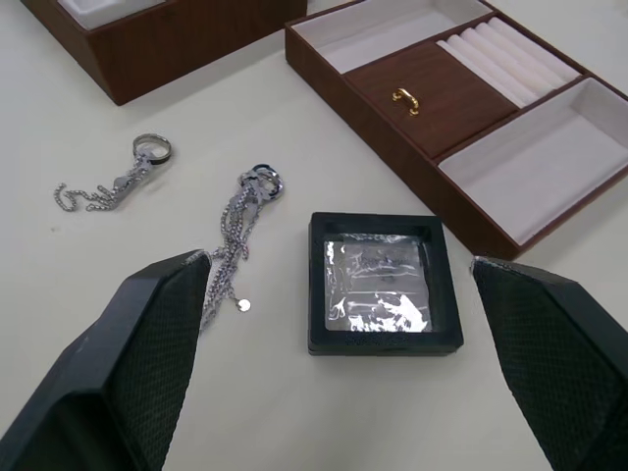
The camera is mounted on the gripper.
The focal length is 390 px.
How far is the point at (233,247) beyond the point at (479,284) as seen from the camera, in meters?

0.107 m

The point at (370,82) from the point at (357,17), distance, in meters?

0.086 m

So is the point at (249,207) further from the camera than 0.1 m, would you say? True or false?

True

Which one is less deep in the scene, the point at (224,272) or the point at (370,82)?

The point at (224,272)

In this image, which is closer: the point at (314,239) or the point at (357,17)?

The point at (314,239)

how far apart the point at (249,207) and the point at (224,272)
Answer in meters.

0.040 m

I need the actual distance from the point at (314,239) to the point at (479,284), not the on-screen one. Answer in meters.

0.105 m

